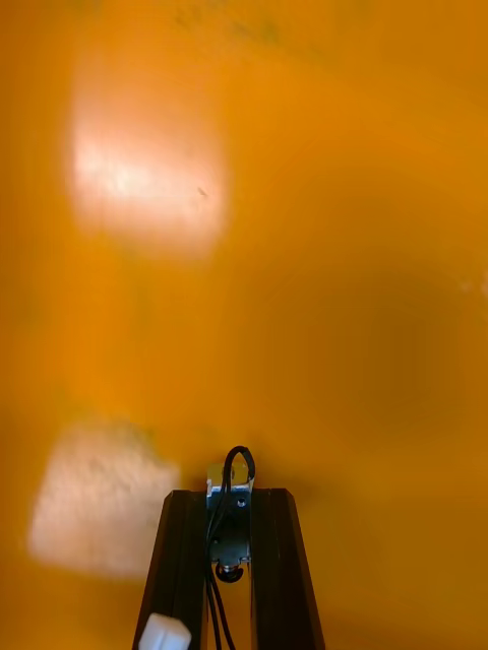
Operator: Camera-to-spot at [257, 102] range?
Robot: 88 mm
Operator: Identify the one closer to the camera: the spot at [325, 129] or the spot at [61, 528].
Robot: The spot at [325, 129]
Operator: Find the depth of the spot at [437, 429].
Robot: 101 mm
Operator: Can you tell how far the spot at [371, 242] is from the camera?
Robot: 93 mm
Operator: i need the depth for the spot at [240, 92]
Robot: 88 mm
